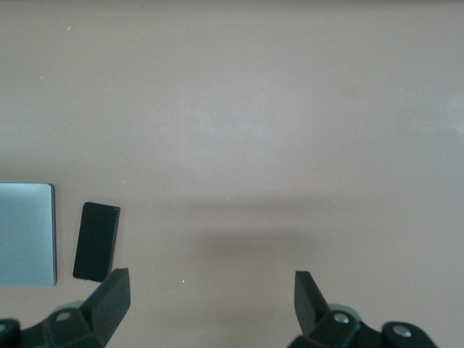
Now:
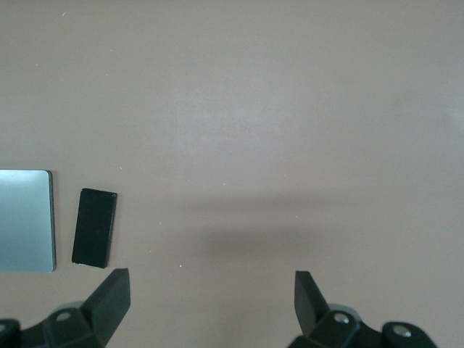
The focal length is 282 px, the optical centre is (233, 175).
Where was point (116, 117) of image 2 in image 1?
[120, 130]
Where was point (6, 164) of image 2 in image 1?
[8, 177]
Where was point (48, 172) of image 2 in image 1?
[50, 185]
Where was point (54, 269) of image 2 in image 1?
[54, 284]
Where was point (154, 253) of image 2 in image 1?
[156, 268]
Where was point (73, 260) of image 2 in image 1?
[74, 275]
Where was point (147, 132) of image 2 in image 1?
[151, 146]
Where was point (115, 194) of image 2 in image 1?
[118, 208]
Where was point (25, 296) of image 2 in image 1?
[25, 311]
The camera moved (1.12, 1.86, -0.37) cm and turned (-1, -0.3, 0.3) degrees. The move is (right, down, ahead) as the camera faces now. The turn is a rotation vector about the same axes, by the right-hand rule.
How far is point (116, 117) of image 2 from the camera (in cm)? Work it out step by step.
Match in image 1: (120, 130)
Lens distortion: small
Corrected for the turn = (120, 130) rotated by (1, 0.3, -0.3) degrees = (121, 126)
Parallax in y = 126 - 117 = 9 px, too small to triangulate
Depth by eye: about 55.7 cm
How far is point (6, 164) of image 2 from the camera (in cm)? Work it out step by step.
Match in image 1: (8, 177)
Lens distortion: small
Corrected for the turn = (8, 177) rotated by (1, 0.3, -0.3) degrees = (10, 173)
Parallax in y = 173 - 164 = 9 px, too small to triangulate
Depth by eye: about 56.9 cm
